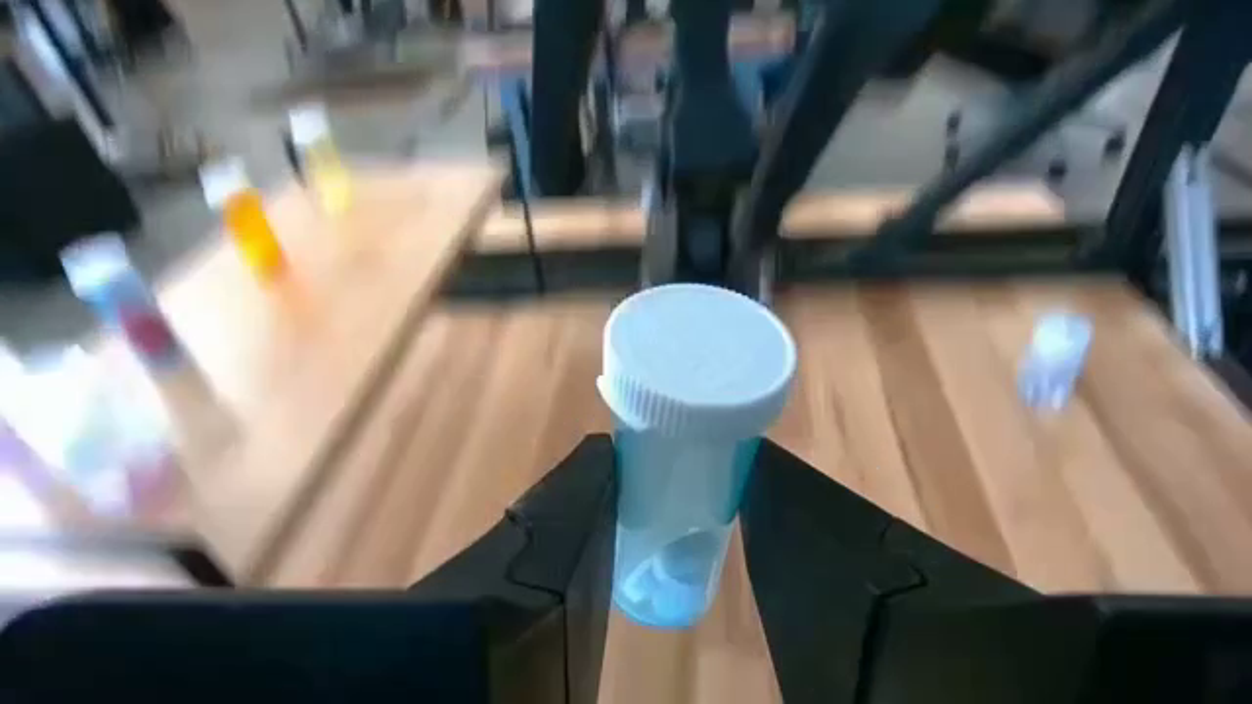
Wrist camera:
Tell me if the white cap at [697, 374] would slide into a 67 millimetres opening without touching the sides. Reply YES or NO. YES.
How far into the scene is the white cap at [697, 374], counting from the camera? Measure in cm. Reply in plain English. The range from the camera to the white cap at [697, 374] is 8.7 centimetres.
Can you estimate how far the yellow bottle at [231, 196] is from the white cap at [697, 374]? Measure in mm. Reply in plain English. The actual distance between the white cap at [697, 374] and the yellow bottle at [231, 196] is close to 402 millimetres.
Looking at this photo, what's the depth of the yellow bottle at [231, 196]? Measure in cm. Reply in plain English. In this image, the depth of the yellow bottle at [231, 196] is roughly 38.3 centimetres.
